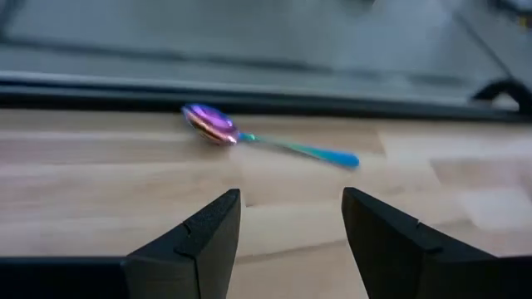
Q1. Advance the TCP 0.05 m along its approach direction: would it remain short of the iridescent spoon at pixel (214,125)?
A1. Yes

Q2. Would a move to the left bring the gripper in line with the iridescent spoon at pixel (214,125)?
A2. Yes

